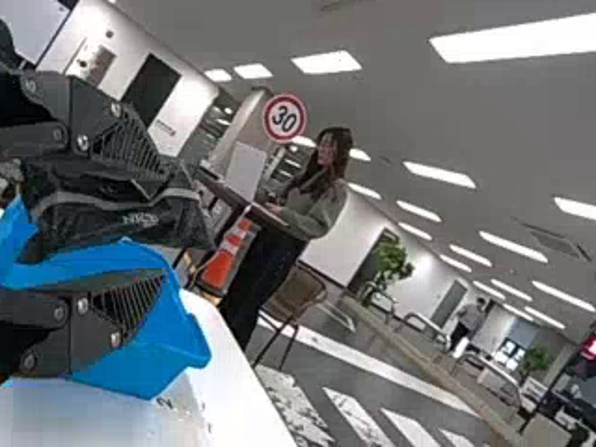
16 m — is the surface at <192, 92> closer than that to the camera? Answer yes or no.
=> Yes.
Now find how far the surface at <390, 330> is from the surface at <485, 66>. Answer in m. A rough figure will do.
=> 4.8
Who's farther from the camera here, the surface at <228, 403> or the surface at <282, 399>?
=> surface at <282, 399>
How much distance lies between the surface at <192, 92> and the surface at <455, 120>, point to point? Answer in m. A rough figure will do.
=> 4.7
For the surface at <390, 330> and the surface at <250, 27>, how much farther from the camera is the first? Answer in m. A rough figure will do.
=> 2.2
